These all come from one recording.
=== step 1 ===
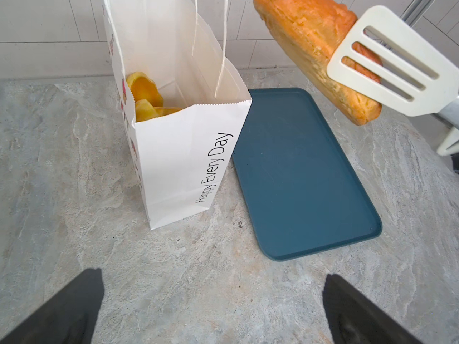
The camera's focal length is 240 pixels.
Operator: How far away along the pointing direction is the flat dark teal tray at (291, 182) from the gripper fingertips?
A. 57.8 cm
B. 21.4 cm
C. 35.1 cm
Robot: C.
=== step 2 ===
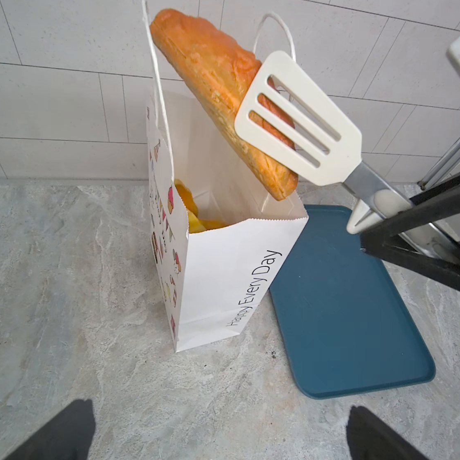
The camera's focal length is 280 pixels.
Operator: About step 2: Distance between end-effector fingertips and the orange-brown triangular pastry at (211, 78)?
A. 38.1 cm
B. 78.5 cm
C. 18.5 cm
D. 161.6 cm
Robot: C.
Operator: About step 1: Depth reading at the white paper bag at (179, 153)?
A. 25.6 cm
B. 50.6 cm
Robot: A.
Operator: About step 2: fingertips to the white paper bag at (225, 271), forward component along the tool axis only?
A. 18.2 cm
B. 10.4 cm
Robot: A.
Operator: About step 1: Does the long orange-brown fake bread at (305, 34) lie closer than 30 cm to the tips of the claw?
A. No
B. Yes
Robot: B.
